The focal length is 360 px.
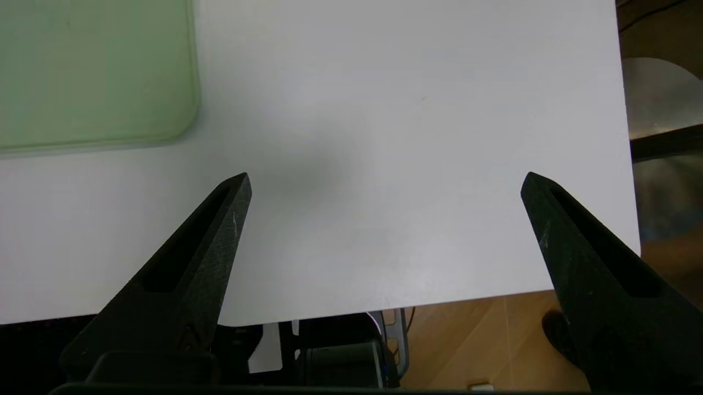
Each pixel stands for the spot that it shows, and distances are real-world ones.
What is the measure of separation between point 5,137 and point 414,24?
372 mm

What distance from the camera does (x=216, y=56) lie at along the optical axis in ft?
1.041

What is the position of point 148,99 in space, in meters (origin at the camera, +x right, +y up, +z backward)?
(-0.181, 0.088, -0.312)

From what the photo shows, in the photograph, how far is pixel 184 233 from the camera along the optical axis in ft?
0.297

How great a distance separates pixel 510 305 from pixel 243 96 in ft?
3.431

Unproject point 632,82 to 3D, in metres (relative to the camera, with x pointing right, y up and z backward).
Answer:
(0.861, 0.365, -1.094)

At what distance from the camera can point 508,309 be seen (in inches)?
42.69

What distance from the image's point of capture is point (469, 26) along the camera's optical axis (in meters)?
0.335

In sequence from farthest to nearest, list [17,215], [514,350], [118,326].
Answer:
[514,350] > [17,215] > [118,326]

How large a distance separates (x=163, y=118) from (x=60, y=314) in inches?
7.47

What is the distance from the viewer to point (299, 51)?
323 millimetres

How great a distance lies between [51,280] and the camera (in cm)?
30.2

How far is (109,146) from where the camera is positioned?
1.011 ft

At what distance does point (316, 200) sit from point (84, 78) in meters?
0.228

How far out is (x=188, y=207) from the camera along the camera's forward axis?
312 millimetres

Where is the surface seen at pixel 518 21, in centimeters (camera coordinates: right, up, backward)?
(15.8, 17.2, -33.9)

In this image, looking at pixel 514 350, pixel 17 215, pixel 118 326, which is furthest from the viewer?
pixel 514 350

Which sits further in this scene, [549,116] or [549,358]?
[549,358]

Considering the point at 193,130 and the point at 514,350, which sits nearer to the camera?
the point at 193,130

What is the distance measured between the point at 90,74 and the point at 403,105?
0.911 ft

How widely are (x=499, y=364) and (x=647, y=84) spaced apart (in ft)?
3.208

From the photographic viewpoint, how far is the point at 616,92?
1.129 feet
